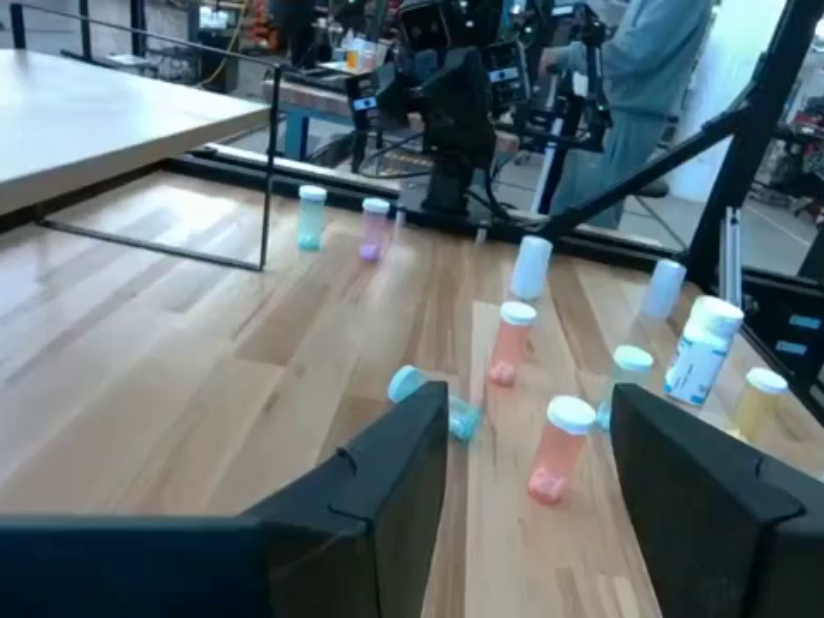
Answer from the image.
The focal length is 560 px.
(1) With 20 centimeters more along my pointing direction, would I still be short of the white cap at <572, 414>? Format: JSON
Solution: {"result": false}
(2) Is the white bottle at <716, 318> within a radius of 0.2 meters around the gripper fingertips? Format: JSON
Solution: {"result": false}
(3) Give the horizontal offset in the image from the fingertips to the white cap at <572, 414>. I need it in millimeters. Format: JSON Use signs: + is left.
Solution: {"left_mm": -35}
